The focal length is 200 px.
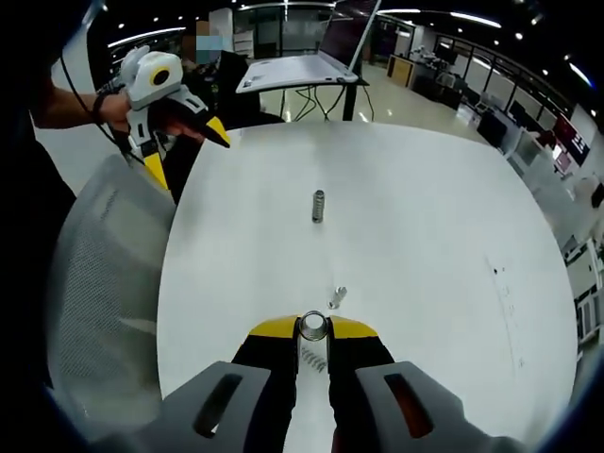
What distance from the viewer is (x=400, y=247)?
0.927 ft

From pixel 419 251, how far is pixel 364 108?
275.0cm

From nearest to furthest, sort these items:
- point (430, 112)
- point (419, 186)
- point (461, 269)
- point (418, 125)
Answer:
point (461, 269) < point (419, 186) < point (418, 125) < point (430, 112)

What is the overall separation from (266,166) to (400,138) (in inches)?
14.65

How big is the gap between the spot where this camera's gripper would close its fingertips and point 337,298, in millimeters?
83

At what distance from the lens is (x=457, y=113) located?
2997mm

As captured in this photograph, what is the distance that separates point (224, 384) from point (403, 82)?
5.210 metres

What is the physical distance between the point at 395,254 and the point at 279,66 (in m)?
0.558

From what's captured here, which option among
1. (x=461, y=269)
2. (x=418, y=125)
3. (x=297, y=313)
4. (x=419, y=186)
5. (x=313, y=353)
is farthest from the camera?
(x=418, y=125)

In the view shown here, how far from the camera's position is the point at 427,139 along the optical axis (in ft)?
1.605

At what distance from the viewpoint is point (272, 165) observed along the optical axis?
1.233 feet

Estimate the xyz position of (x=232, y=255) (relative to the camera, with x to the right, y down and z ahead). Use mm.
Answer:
(-110, 35, 267)

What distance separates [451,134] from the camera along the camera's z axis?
2213 millimetres

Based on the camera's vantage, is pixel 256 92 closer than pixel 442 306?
No

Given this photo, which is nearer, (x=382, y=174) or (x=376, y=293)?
(x=376, y=293)

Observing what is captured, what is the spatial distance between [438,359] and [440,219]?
9.64 inches

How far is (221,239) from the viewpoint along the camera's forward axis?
28.1 cm

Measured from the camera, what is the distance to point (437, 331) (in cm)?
20.9

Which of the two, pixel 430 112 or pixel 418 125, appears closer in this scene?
pixel 418 125

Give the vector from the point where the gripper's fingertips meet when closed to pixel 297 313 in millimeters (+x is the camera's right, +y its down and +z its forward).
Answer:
(-19, 40, 102)

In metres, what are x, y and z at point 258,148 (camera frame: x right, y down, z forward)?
(-0.115, -0.183, 0.409)

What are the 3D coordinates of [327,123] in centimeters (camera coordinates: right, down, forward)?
(4.9, -29.2, 48.7)

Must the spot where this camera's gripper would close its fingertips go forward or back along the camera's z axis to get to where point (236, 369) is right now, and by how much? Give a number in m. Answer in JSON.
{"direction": "back", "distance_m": 0.072}

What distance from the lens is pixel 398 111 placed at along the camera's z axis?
2.393 meters

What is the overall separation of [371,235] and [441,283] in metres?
0.137

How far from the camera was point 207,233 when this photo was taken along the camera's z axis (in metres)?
0.285

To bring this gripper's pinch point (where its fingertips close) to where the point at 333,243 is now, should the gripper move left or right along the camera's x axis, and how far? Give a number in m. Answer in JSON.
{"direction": "right", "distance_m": 0.030}
